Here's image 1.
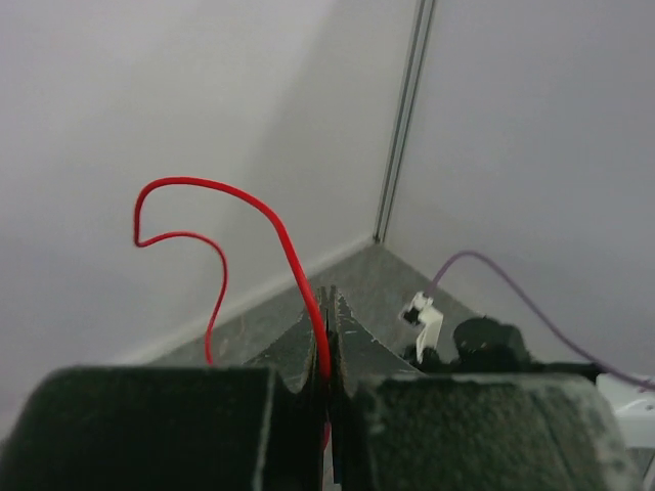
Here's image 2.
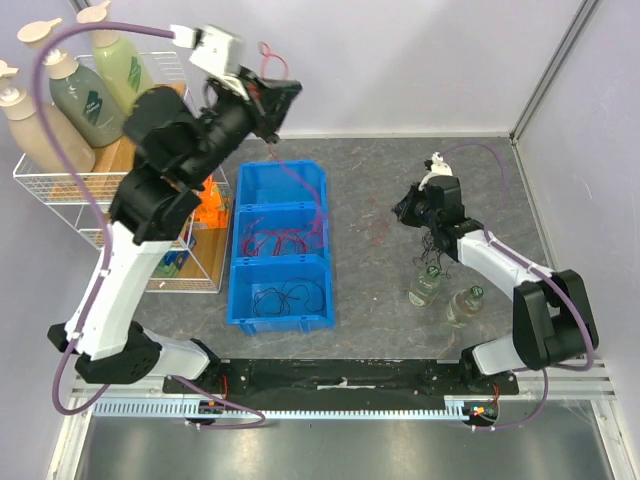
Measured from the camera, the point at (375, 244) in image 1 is 110 cm away.
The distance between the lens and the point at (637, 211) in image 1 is 64 cm.
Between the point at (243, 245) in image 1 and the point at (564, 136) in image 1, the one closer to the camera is the point at (564, 136) in image 1.
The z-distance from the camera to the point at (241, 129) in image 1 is 66 cm.
